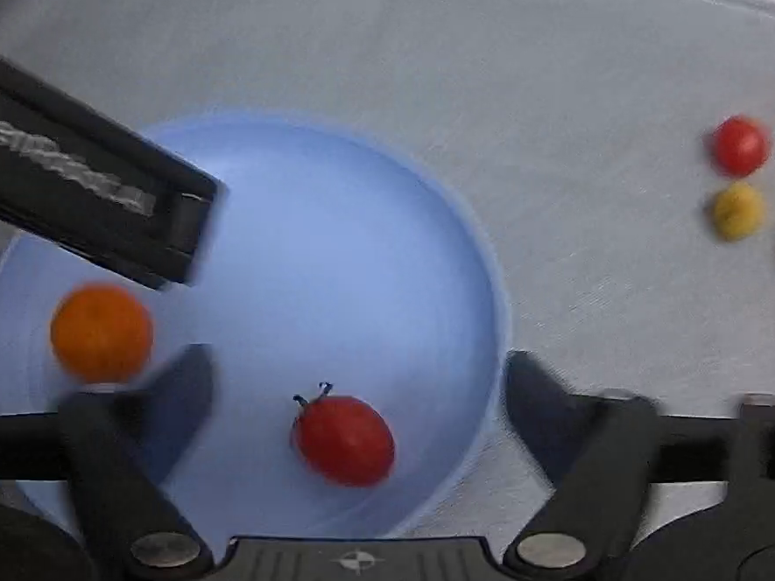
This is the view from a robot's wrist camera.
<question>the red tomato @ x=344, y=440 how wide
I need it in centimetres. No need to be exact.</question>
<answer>3 centimetres.</answer>
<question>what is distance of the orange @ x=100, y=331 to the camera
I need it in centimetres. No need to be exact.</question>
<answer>21 centimetres.</answer>
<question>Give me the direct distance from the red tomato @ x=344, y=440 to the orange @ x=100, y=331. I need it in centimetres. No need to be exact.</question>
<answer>9 centimetres.</answer>
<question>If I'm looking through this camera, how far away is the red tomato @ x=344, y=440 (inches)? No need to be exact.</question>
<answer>8 inches.</answer>
